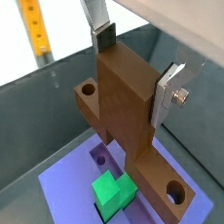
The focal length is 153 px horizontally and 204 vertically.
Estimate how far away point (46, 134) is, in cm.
34.6
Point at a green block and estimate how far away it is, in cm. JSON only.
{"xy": [110, 190], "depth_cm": 21.9}
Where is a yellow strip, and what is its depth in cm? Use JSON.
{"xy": [35, 27], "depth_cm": 30.4}
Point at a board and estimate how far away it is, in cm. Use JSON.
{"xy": [68, 199], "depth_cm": 26.3}
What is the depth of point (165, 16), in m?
0.075
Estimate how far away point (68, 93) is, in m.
0.350
